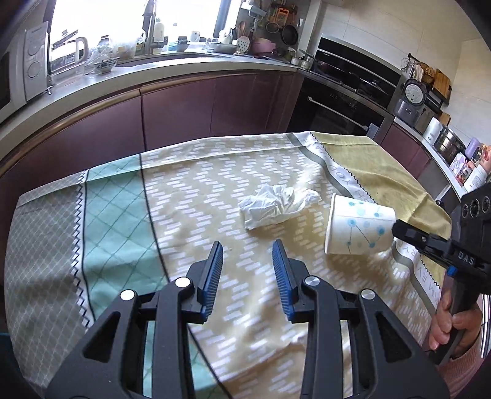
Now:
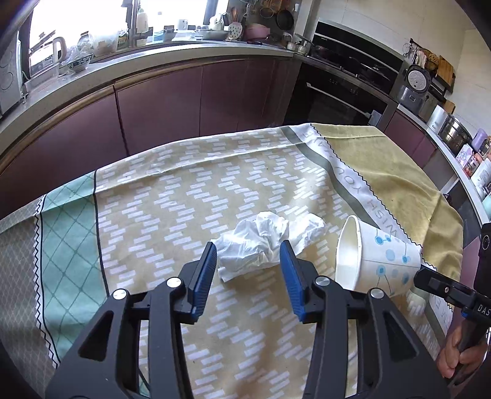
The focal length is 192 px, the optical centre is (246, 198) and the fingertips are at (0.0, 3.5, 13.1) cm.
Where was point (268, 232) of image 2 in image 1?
[281, 194]
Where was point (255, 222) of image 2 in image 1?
[272, 187]
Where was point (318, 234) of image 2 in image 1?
[314, 199]
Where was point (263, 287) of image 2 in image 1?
[276, 235]
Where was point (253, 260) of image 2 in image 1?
[270, 212]
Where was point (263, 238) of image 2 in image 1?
[278, 197]
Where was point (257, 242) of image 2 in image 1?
[274, 199]
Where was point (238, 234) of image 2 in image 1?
[261, 195]
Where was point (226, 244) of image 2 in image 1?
[252, 200]
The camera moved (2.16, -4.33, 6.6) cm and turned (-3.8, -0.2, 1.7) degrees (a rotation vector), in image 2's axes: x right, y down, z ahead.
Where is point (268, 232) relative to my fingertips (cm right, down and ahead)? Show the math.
Match in image 1: (281, 194)
Lens distortion: small
Without the rotation = (281, 194) rotated by (3.8, 0.2, -1.7) degrees = (282, 180)
Disparity in y = 180 - 232 = -52 px
Pixels from centre = 180 - 198 = -18 px
Depth = (focal length * move down - pixels from centre * move ahead) / disparity = (192 * (-4.33) - (-18) * 6.6) / (-52) = (-831.36 - (-118.8)) / (-52) = -712.56 / (-52) = 13.7 cm
Right of the camera = (x - centre x) * depth / focal length = (268 - 246) * 13.7 / 192 = 1.6 cm
Down from the camera = (y - centre y) * depth / focal length = (232 - 198) * 13.7 / 192 = 2.4 cm
From the fingertips = (right, down, depth) - fingertips = (1.6, 2.4, 13.7) - (0.0, 3.5, 13.1) = (1.6, -1.1, 0.6) cm
Between the fingers? maybe
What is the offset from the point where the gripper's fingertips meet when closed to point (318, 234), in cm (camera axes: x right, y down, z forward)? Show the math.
Match in image 1: (314, 199)
Lens distortion: small
Without the rotation = (314, 199) rotated by (3.8, 0.2, -1.7) degrees = (315, 184)
Disparity in y = 184 - 234 = -50 px
Pixels from centre = 184 - 198 = -14 px
Depth = (focal length * move down - pixels from centre * move ahead) / disparity = (192 * (-4.33) - (-14) * 6.6) / (-50) = (-831.36 - (-92.4)) / (-50) = -738.96 / (-50) = 14.8 cm
Right of the camera ≈ 5.9 cm
Down from the camera ≈ 2.9 cm
From the fingertips = (right, down, depth) - fingertips = (5.9, 2.9, 14.8) - (0.0, 3.5, 13.1) = (5.9, -0.6, 1.7) cm
Between the fingers? no
